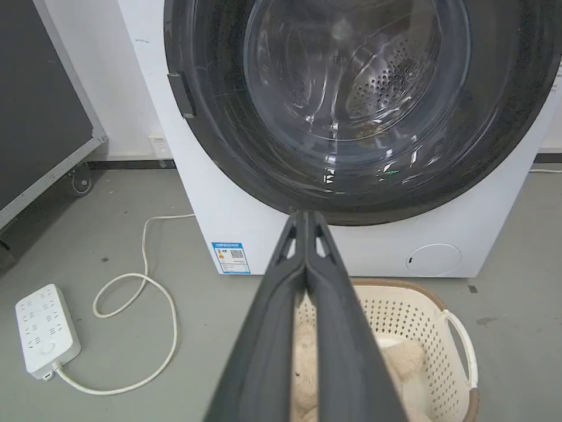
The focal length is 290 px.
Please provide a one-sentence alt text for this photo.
A gripper points toward a white front-loading washing machine, with a basket of fluffy items and a power strip on the grey floor.
The spot @ (6, 118) is how far from the camera? Measure in m. Return JSON.
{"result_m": 0.816}
Determine the distance from the spot @ (6, 118) to the white power strip @ (47, 329). Measure in m. Return JSON.
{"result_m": 0.583}
camera to the white power strip @ (47, 329) distance pls
Measure in m. Return JSON.
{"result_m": 0.675}
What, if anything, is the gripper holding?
Nothing
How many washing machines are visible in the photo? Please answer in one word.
One
